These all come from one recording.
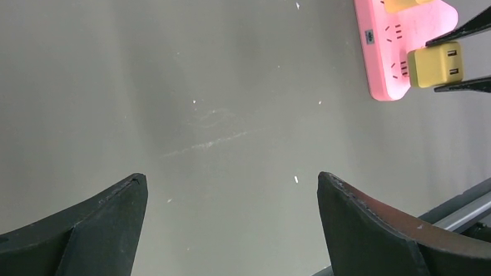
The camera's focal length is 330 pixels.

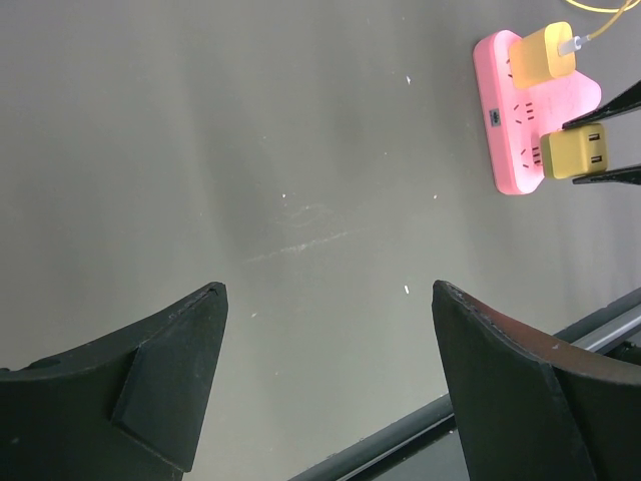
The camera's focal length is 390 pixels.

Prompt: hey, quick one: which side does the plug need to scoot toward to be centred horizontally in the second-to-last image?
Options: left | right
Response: left

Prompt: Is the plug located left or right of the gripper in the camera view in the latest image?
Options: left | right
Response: right

